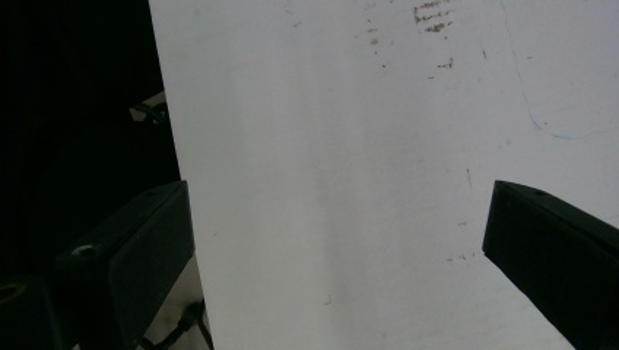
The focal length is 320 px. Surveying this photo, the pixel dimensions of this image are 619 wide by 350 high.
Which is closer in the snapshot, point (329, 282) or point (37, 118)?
point (329, 282)

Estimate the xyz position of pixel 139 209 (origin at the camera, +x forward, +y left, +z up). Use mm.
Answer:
(78, 42, -9)

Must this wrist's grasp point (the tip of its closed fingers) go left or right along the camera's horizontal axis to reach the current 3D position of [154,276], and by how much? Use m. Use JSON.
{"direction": "left", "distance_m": 0.046}

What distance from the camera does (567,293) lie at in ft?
0.224

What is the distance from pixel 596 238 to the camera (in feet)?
0.209

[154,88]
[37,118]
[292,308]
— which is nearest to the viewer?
[292,308]

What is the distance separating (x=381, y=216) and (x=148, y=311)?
21.6cm

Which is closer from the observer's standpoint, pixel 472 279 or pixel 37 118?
pixel 472 279

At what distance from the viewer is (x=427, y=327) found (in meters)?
0.263

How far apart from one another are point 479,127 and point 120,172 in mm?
391

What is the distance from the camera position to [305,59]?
271mm

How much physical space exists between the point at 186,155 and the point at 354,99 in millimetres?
149

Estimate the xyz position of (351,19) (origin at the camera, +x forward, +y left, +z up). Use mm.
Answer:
(272, -36, 133)

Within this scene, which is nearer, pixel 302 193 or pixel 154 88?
pixel 302 193

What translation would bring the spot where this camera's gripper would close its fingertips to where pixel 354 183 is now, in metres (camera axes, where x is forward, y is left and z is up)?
(0.154, -0.029, -0.001)

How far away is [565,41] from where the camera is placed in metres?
0.270

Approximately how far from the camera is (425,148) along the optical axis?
0.878ft

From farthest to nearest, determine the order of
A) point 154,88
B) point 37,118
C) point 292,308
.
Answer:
point 154,88 → point 37,118 → point 292,308

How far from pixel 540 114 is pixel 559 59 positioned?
0.051 m

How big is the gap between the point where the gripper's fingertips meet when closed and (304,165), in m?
0.156

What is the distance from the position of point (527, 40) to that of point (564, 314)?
28.2 centimetres

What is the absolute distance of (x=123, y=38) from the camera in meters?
0.409

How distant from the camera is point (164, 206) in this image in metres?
0.081

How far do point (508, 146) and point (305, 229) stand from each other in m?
0.186

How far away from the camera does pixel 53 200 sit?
34.6 centimetres

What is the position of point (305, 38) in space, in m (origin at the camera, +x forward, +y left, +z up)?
(0.271, 0.003, 0.117)

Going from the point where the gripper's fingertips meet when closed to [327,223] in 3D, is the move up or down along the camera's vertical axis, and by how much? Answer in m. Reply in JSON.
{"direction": "down", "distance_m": 0.035}
